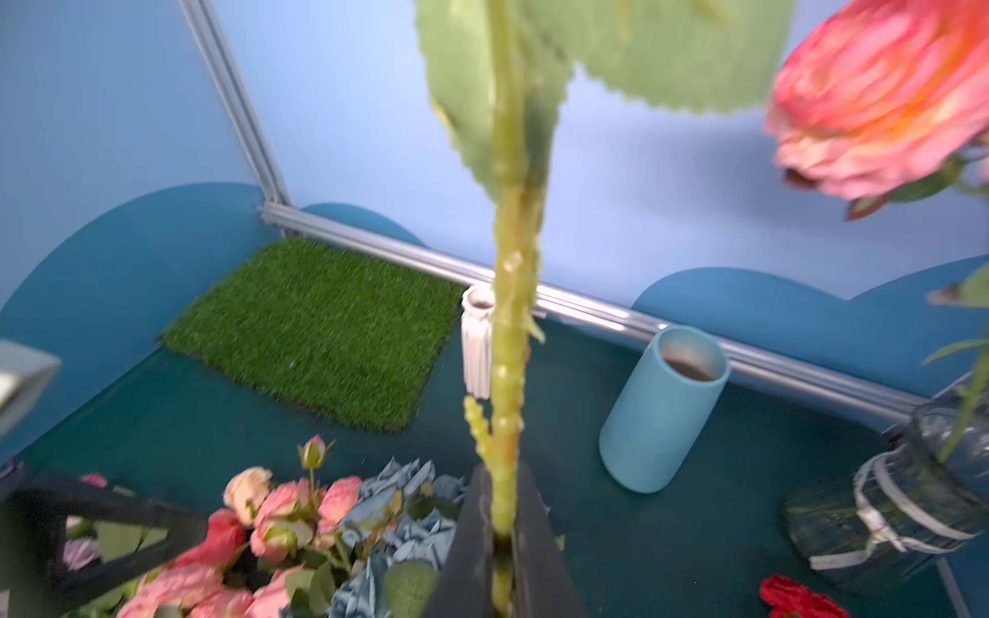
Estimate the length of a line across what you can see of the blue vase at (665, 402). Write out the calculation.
Physical span ~ 20.4 cm
Opposite edges: (620, 483), (705, 333)
Span in pixels = sqrt((705 - 620)**2 + (483 - 333)**2) = 172 px
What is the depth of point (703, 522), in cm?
44.0
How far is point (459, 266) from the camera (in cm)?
67.1
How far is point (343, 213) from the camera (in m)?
0.74
